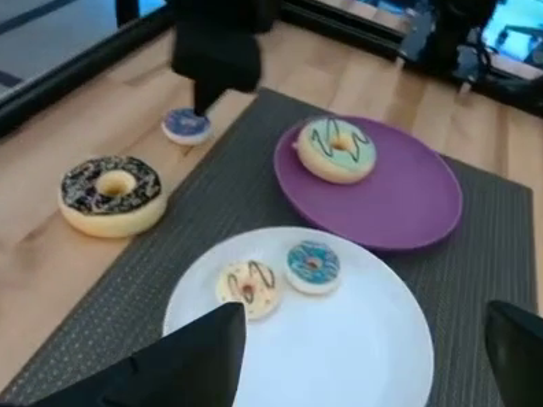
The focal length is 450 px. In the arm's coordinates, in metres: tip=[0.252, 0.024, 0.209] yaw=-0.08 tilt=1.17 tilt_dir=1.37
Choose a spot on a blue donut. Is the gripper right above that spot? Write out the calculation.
Blue donut: pixel (314, 262)
Going straight down, the gripper lands: below the image
Gap right in the image ~ 0.023 m
Gap up in the image ~ 0.191 m
Image right, in the arm's axes = (cos(yaw), sin(yaw)) = (cos(-0.08), sin(-0.08)) = (0.997, -0.080)
Image up, in the arm's axes = (-sin(yaw), cos(yaw)) = (0.080, 0.997)
Move = gap right * image right + gap up * image up = 0.023 * (0.997, -0.080) + 0.191 * (0.080, 0.997) = (0.038, 0.189) m
Goal = tip + move = (0.252, 0.024) + (0.038, 0.189) = (0.290, 0.213) m
Length of the move = sqrt(0.038**2 + 0.189**2) = 0.193 m
Lined up (within 0.02 m)? 0.193 >= 0.02, so no
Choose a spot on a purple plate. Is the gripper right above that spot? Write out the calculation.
Purple plate: pixel (394, 213)
Going straight down, the gripper lands: below the image
Gap right in the image ~ 0.106 m
Gap up in the image ~ 0.285 m
Image right, in the arm's axes = (cos(yaw), sin(yaw)) = (cos(-0.08), sin(-0.08)) = (0.997, -0.080)
Image up, in the arm's axes = (-sin(yaw), cos(yaw)) = (0.080, 0.997)
Move = gap right * image right + gap up * image up = 0.106 * (0.997, -0.080) + 0.285 * (0.080, 0.997) = (0.128, 0.276) m
Goal = tip + move = (0.252, 0.024) + (0.128, 0.276) = (0.380, 0.300) m
Length of the move = sqrt(0.128**2 + 0.276**2) = 0.304 m
Lined up (within 0.02 m)? 0.304 >= 0.02, so no
